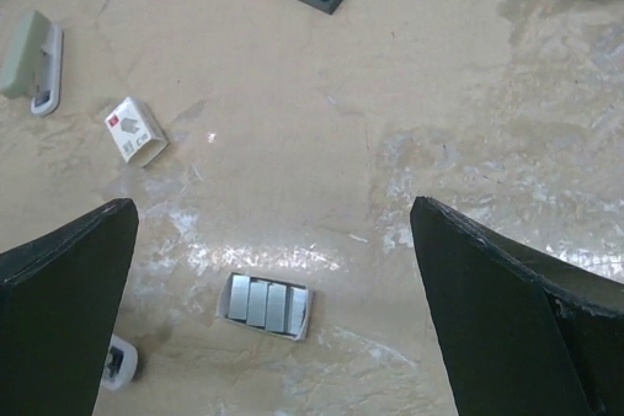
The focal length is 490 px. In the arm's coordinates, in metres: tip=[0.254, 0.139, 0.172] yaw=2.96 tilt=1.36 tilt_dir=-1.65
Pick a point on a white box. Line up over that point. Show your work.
White box: pixel (134, 129)
Where the gripper would land: (396, 291)
Offset right in the picture ≈ -0.187 m
Offset up in the picture ≈ 0.136 m
Picture right, in the arm's axes = (cos(yaw), sin(yaw)) = (cos(2.96), sin(2.96)) = (-0.984, 0.181)
Picture up, in the arm's axes = (-sin(yaw), cos(yaw)) = (-0.181, -0.984)
Move = offset right · picture right + offset up · picture up = -0.187 · (-0.984, 0.181) + 0.136 · (-0.181, -0.984) = (0.159, -0.168) m
Target = tip + move = (0.254, 0.139) + (0.159, -0.168) = (0.413, -0.029) m
Length of the move = √(0.159² + (-0.168)²) = 0.231 m
Already lined up (within 0.02 m)? 0.231 ≥ 0.02, so no
